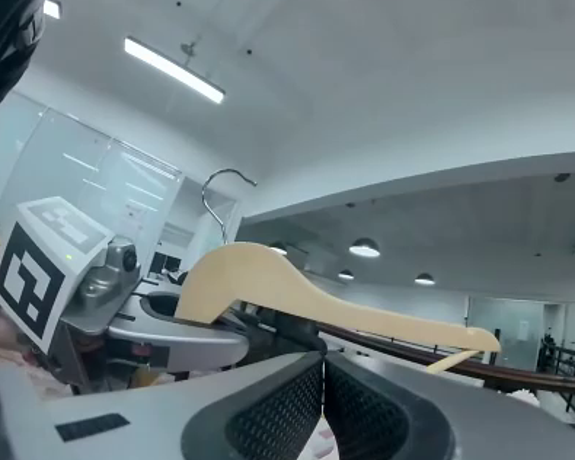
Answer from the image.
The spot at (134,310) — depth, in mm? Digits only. 144
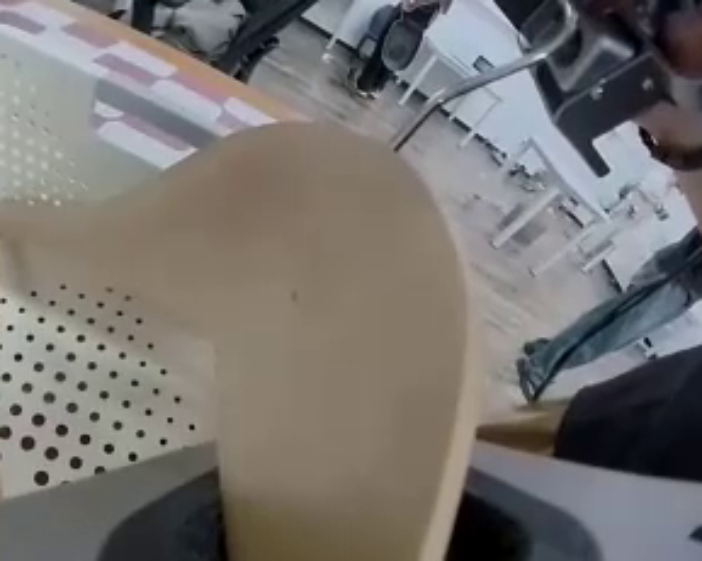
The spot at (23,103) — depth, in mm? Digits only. 139
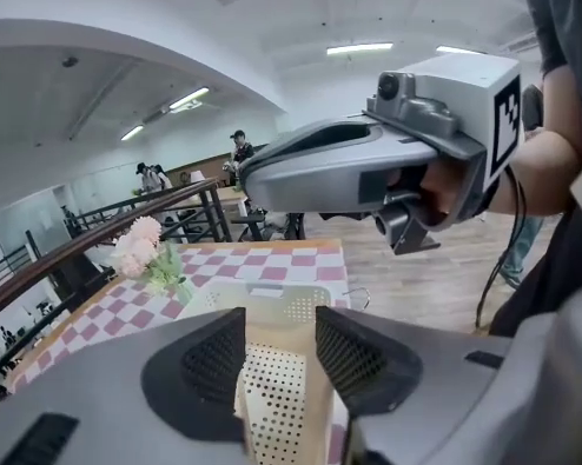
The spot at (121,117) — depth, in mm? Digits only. 2980
